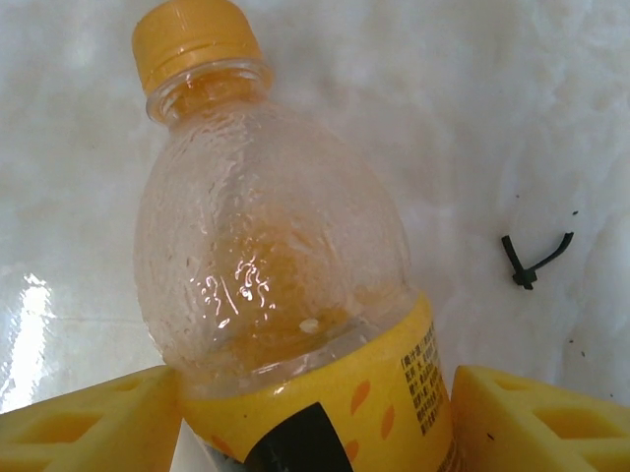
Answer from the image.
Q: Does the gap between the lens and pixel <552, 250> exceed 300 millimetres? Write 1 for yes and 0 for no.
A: 0
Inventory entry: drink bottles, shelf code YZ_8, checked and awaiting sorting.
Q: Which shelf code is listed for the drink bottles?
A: YZ_8
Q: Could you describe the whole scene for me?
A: A see-through bottle lies between the yellow fingers of a gripper, with a shiny, pale marbled surface behind it. Off to the right is a small black V-shaped piece that looks like a twisted tie, along with a few dark specks. Light reflects off the bottle and off the surface at the left.
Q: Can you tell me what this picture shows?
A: A clear bottle with an orange cap and a yellow-orange label sits between two yellow gripper fingers above a pale, marbled surface.
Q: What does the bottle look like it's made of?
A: It looks like clear plastic.
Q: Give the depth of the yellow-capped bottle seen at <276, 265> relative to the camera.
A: That's 77 millimetres.
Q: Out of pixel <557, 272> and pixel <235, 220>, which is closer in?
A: Pixel <235, 220>, it seems.
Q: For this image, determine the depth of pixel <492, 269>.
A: Its depth is about 138 millimetres.
